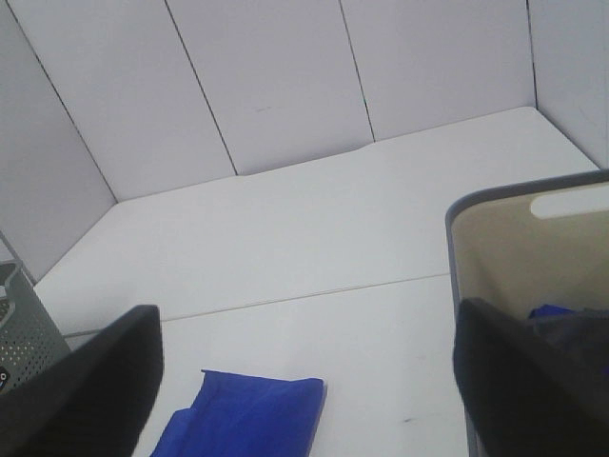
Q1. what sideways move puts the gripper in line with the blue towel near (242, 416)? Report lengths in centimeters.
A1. Left 6.2 cm

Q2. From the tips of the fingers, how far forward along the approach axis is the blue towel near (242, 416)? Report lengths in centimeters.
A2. 30.7 cm

